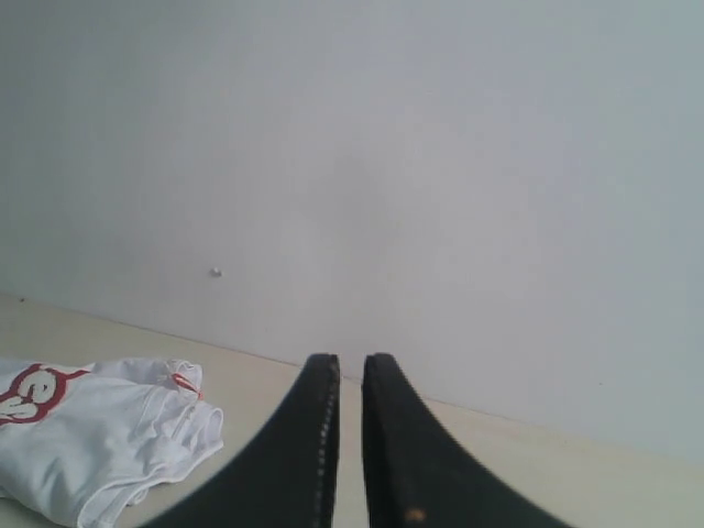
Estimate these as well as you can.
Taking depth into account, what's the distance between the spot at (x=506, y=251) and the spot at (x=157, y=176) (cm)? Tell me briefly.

~51.0 cm

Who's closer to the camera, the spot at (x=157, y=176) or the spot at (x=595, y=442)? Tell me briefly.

I'd say the spot at (x=595, y=442).

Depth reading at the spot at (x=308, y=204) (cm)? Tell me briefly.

About 73.7 cm from the camera.

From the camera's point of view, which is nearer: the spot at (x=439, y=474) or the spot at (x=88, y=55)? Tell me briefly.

The spot at (x=439, y=474).

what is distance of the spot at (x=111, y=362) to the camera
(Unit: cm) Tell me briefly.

Maybe 72.3 cm.

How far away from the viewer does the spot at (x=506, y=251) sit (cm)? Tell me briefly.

Roughly 66.4 cm.

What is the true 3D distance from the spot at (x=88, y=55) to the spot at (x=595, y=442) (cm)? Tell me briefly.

About 87.0 cm apart.

